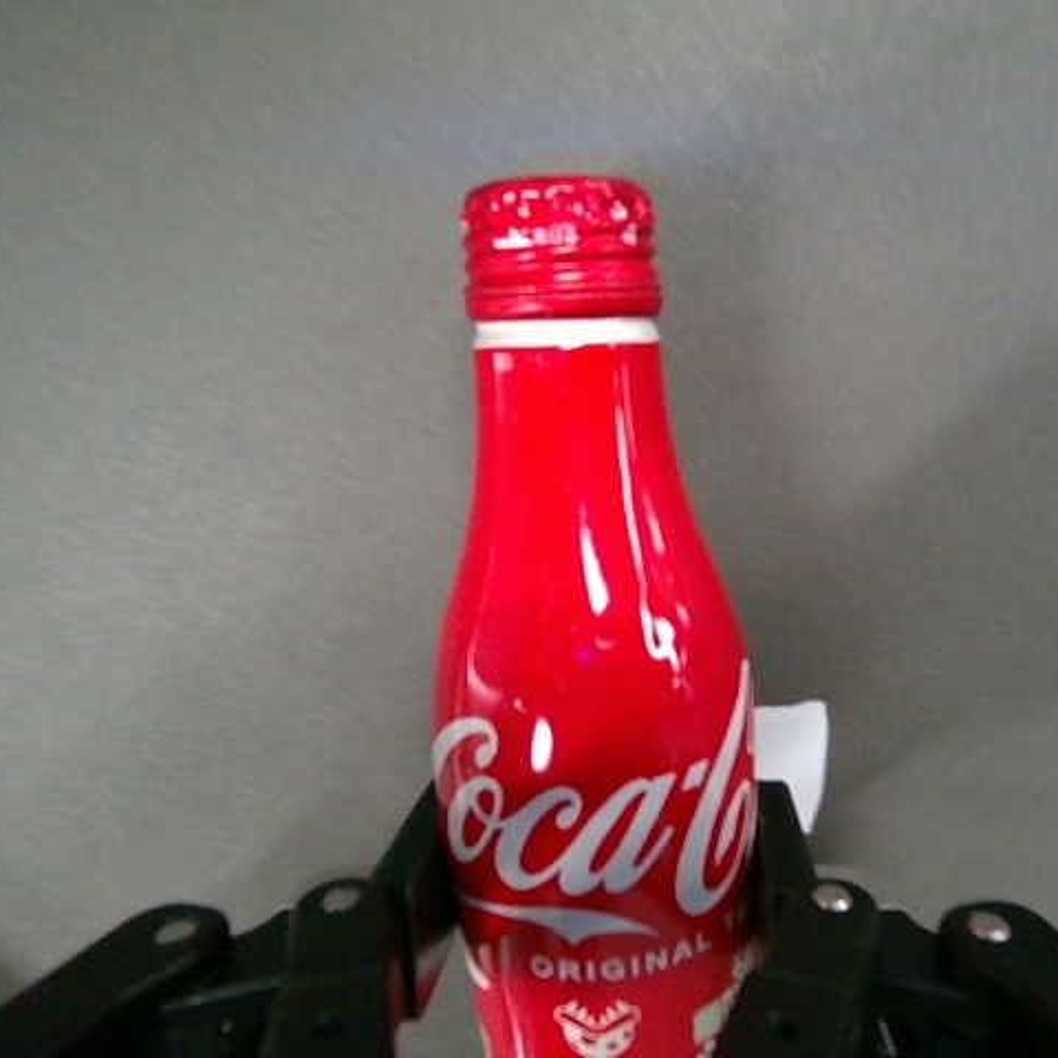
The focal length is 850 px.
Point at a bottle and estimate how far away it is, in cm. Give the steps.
Pixel: (594, 699)
Opposite edges: (446, 617), (735, 617)
Span in the image = 735 - 446 = 289 px
Actual span: about 3.9 cm
Depth = focal length * actual span / span in the image = 850 * 3.9 / 289 = 11.5 cm
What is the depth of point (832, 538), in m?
0.161
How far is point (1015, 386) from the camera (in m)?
0.156
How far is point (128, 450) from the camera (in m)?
0.154
